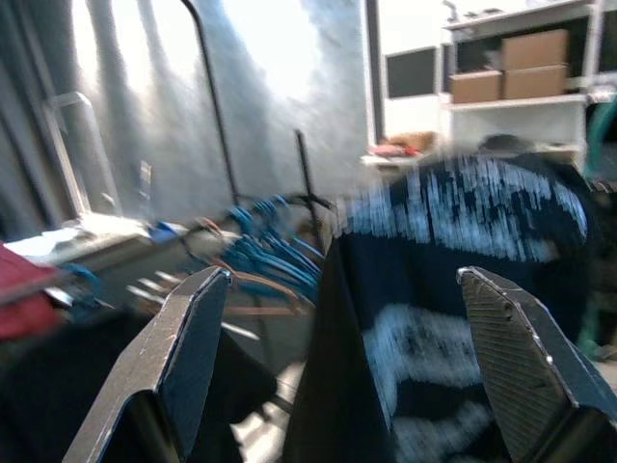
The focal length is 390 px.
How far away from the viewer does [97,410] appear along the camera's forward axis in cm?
6.7

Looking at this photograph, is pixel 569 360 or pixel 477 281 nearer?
pixel 569 360

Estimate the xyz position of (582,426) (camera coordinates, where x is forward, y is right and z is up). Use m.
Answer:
(0.066, 0.045, -0.033)

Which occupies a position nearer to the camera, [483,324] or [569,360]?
[569,360]

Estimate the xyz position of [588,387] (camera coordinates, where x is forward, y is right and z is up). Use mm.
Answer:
(67, 47, -27)

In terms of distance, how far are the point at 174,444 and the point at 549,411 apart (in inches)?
2.72

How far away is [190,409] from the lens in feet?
0.26

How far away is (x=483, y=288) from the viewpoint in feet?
0.33

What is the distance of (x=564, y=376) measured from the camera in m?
0.07

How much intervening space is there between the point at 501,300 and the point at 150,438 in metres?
0.08

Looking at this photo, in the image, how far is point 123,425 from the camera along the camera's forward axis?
0.07m

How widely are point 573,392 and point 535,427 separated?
14 mm

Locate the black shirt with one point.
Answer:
(454, 290)

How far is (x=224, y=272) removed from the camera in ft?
0.35

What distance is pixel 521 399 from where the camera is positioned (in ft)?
0.27

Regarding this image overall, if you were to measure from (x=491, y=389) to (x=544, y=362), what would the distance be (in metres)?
0.03

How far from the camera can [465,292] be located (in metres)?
0.12
